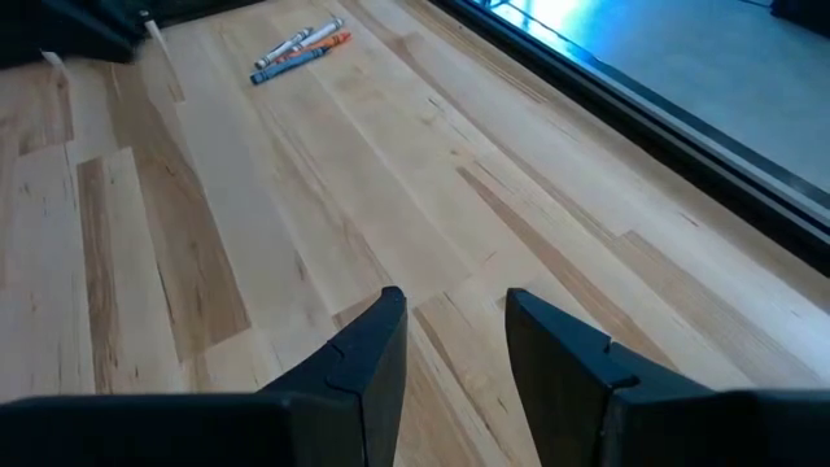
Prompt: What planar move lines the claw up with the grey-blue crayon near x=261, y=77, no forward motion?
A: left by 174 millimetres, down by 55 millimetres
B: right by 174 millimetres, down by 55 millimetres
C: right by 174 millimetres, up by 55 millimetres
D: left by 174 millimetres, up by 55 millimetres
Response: D

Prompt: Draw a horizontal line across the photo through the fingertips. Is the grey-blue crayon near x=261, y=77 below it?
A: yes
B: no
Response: B

